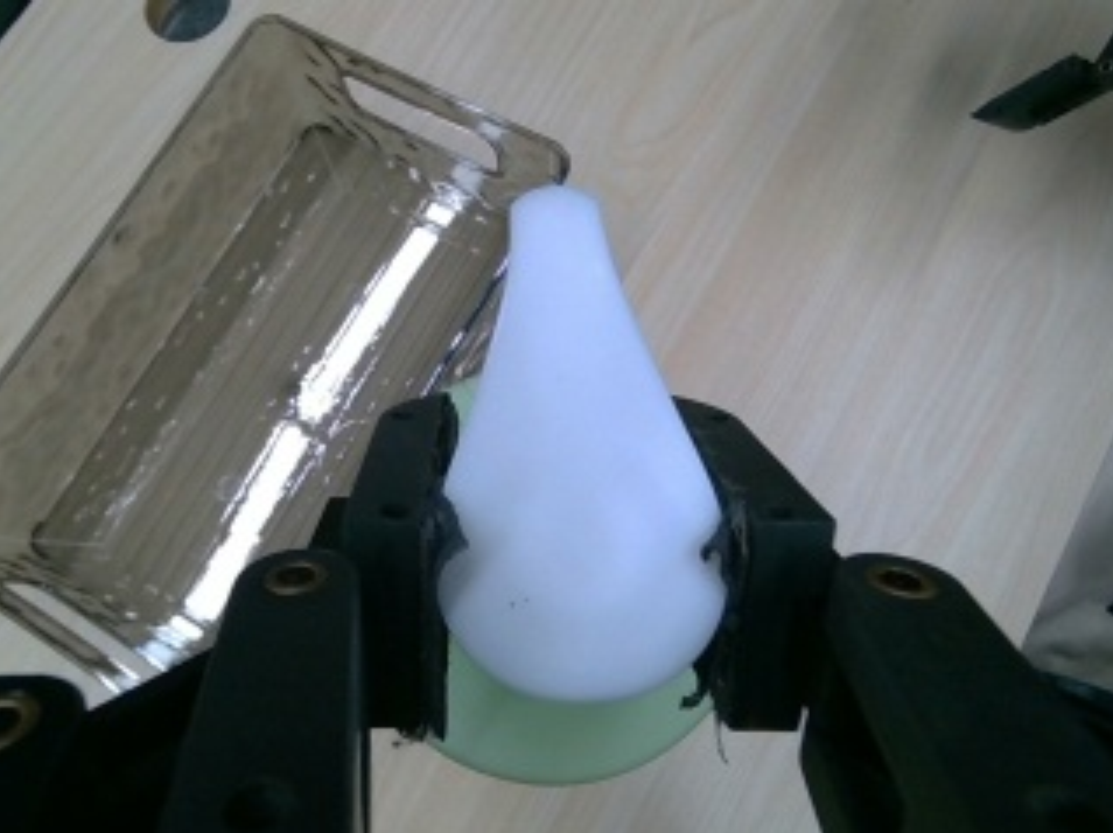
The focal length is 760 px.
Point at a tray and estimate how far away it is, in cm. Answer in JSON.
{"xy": [271, 306], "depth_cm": 37.7}
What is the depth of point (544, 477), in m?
0.089
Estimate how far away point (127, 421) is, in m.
0.368
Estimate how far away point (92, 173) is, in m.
0.406
